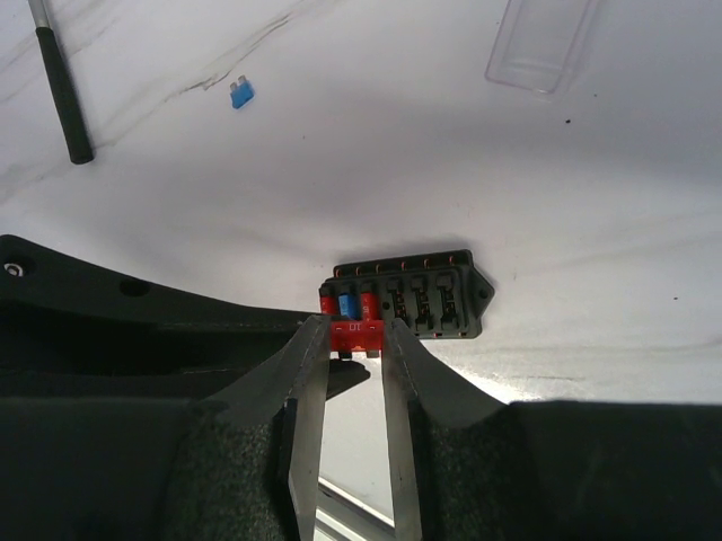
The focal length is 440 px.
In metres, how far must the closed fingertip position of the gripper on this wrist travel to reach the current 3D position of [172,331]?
0.058

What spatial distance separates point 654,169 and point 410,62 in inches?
5.71

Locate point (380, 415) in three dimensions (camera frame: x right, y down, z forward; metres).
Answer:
(0.012, 0.100, 0.311)

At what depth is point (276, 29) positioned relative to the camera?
305mm

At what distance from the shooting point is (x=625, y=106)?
0.213m

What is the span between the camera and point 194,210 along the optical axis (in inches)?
14.74

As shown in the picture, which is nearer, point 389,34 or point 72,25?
point 389,34

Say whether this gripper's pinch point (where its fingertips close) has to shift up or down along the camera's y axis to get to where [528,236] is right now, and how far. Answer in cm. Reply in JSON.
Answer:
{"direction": "up", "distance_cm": 3.8}

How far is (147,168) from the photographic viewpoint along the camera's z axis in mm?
399

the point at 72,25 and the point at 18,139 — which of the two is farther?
the point at 18,139

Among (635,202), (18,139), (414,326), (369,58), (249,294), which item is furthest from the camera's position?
(18,139)

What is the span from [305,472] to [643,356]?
21.7 cm

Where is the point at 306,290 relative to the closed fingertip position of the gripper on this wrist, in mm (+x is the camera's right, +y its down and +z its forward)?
(-37, -6, 177)

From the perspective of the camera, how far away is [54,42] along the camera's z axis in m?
0.431

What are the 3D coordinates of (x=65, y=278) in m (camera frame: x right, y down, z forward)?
(-0.095, 0.002, 0.140)

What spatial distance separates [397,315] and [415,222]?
0.194ft

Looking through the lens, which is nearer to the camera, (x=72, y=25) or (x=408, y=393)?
(x=408, y=393)

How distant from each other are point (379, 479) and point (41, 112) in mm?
512

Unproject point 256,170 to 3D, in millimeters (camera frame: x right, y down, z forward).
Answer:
(-81, -77, 332)

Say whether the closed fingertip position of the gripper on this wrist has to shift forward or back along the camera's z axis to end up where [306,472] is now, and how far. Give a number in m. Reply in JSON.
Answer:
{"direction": "back", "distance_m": 0.075}

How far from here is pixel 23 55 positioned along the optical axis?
47.7cm

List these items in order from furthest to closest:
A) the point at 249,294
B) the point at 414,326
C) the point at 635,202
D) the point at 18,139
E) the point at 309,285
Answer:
the point at 18,139 > the point at 249,294 > the point at 309,285 > the point at 414,326 > the point at 635,202

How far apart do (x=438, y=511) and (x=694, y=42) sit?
0.782 ft

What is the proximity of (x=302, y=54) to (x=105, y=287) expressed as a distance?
220 millimetres

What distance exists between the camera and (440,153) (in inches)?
10.27

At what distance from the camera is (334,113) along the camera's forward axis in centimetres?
29.2

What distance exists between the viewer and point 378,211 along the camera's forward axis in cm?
28.7
